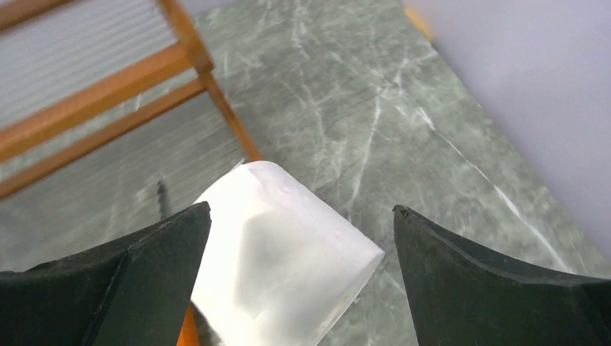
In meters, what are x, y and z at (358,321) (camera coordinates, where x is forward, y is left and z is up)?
(0.247, -0.037, -0.119)

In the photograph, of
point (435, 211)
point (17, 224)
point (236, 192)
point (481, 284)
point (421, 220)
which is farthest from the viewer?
point (17, 224)

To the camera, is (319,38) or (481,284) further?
(319,38)

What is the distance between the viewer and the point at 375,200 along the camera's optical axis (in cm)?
29.3

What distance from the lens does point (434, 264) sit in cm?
9.7

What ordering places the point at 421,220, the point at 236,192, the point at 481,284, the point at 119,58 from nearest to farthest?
the point at 481,284, the point at 421,220, the point at 236,192, the point at 119,58

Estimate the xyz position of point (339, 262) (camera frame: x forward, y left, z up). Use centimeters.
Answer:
(14.7, -1.3, -4.3)

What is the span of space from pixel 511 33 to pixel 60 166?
0.469 metres

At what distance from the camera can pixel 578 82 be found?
237mm

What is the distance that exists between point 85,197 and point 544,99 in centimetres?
45.6

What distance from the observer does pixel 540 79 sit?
0.270 metres

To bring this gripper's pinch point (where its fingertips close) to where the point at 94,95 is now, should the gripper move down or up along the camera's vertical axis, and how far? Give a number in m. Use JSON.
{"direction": "up", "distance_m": 0.061}

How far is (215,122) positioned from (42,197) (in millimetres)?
197

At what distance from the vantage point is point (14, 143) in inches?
6.51

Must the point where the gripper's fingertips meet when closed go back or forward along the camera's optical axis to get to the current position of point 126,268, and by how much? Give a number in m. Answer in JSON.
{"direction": "back", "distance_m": 0.065}

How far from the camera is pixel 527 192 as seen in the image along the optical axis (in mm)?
279

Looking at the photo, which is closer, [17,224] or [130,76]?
[130,76]

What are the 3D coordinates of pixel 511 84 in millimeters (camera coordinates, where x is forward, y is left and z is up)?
(305, -198, 85)

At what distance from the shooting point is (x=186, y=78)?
394mm

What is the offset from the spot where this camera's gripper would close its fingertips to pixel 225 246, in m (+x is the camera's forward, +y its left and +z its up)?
(0.008, 0.037, -0.019)

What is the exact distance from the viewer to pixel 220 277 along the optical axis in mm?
158

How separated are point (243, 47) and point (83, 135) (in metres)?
0.222

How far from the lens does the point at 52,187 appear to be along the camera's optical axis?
329 mm

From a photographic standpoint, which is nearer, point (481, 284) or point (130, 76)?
point (481, 284)

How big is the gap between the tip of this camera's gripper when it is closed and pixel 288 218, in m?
0.007

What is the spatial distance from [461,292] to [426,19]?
1.336 ft

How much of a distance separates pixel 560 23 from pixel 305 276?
0.865ft
